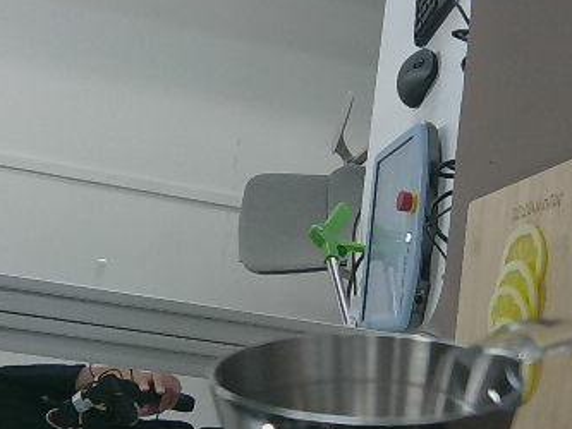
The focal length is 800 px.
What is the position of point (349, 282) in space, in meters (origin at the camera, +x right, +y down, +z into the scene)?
(0.104, 0.111, 1.300)

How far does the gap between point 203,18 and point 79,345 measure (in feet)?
7.308

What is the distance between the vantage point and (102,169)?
8.480 feet

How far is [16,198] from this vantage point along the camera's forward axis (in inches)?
99.24

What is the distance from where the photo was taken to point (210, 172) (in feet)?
8.717

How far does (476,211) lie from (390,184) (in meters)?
0.550

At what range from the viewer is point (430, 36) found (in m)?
1.230

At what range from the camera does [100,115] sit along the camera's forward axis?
2614 mm

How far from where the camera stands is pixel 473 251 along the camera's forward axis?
0.648 meters

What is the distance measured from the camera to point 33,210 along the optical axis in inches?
99.47

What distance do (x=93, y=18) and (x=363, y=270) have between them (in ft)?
5.728

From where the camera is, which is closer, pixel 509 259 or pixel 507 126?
pixel 509 259

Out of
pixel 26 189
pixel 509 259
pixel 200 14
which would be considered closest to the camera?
pixel 509 259

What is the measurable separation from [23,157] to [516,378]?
2.516 meters

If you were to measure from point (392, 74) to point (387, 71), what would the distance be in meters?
0.046

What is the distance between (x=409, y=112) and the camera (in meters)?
1.273

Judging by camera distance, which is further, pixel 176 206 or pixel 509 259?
pixel 176 206

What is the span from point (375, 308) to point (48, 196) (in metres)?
1.629

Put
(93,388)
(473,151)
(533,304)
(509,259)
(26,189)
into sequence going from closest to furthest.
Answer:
(533,304) < (509,259) < (473,151) < (93,388) < (26,189)

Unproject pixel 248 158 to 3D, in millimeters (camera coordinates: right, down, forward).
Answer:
(-127, -187, 2691)

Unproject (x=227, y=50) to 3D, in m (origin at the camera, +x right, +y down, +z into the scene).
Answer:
(-0.198, -0.558, 2.736)

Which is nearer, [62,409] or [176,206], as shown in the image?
[62,409]

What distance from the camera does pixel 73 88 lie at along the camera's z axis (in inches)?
102.77
